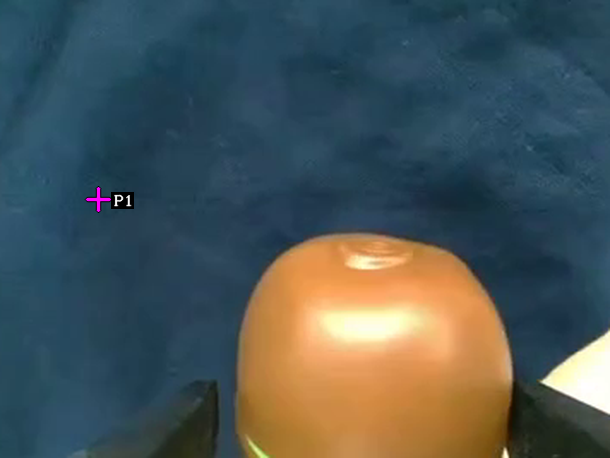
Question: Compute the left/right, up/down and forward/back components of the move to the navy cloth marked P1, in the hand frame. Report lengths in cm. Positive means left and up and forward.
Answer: (5, 4, 2)

